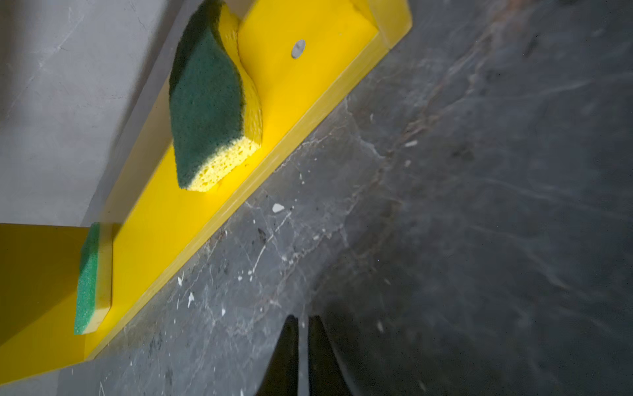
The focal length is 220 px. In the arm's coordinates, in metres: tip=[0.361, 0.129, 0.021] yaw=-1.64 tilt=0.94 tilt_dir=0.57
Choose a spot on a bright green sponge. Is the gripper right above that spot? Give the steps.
Bright green sponge: at (95, 267)
Where the gripper would land: (315, 319)
Error right in the image: about -0.309 m
Error up in the image: about 0.014 m
Image right, in the arm's axes = (cos(yaw), sin(yaw)) = (cos(-1.64), sin(-1.64)) = (-0.069, -0.998)
Image up, in the arm's axes = (-sin(yaw), cos(yaw)) = (0.998, -0.069)
Move = error right * image right + error up * image up = -0.309 * (-0.069, -0.998) + 0.014 * (0.998, -0.069) = (0.035, 0.307) m
Goal = tip + move = (0.361, 0.129) + (0.035, 0.307) = (0.396, 0.436) m
Distance to move = sqrt(0.035^2 + 0.307^2) = 0.309 m
Lined up (within 0.02 m)? 0.309 >= 0.02, so no
